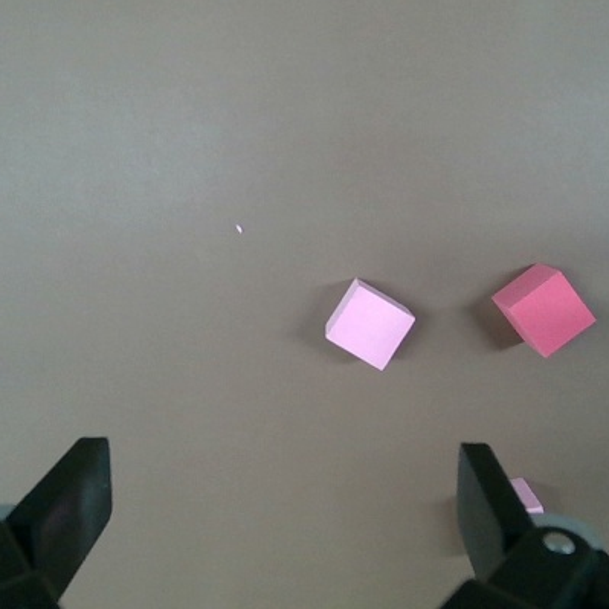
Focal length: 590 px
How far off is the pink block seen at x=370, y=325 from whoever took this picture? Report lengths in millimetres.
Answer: 552 millimetres.
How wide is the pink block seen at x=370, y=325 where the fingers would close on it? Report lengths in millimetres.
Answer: 67 millimetres.
